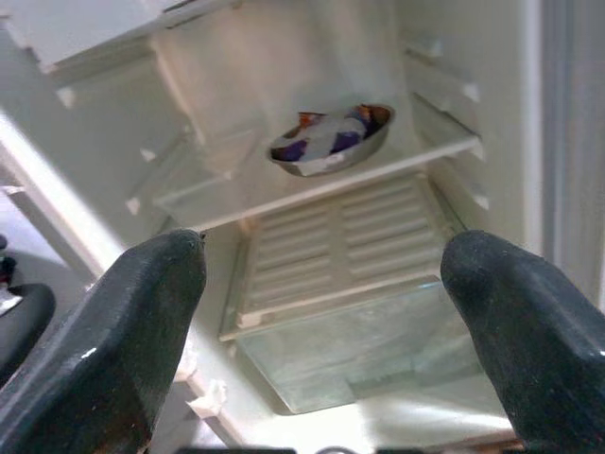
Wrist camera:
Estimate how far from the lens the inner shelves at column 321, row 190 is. 43.7 cm
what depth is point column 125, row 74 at 50.4 cm
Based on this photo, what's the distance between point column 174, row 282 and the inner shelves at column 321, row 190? 36.4 cm
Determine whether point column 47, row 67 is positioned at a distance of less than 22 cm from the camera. no
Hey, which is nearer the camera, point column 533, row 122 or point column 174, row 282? point column 174, row 282
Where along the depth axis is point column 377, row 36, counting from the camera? 57.7 cm
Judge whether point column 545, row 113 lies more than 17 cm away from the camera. yes
